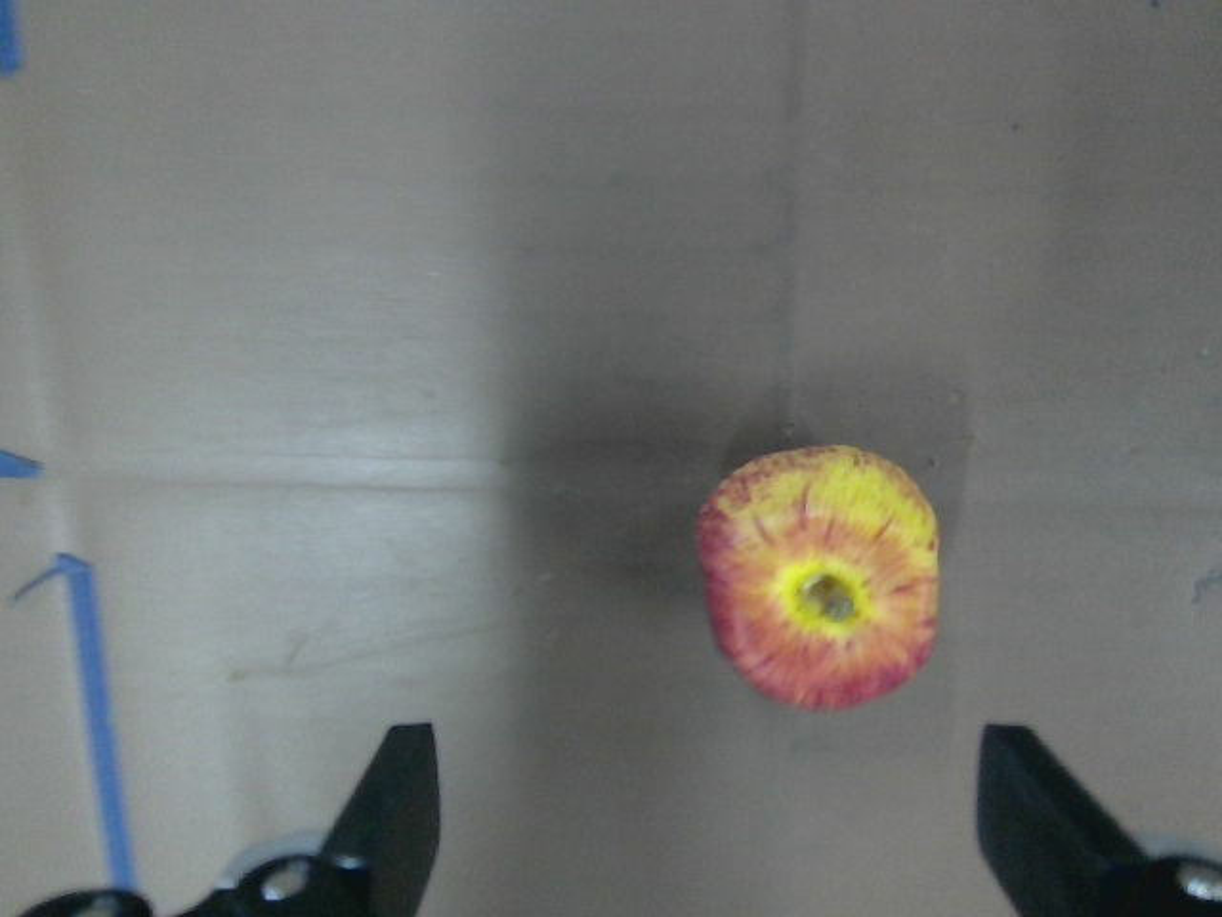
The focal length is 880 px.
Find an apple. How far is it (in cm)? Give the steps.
Position in the image: (816, 539)
Endpoints: (817, 447), (817, 709)
Span in pixels = 709 - 447 = 262 px
Physical span ≈ 7.8 cm
Distance = focal length · physical span / span in pixels = 880 · 7.8 / 262 = 26.2 cm
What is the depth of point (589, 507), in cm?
31.6
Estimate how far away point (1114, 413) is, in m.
0.301
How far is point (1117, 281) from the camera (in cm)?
29.3
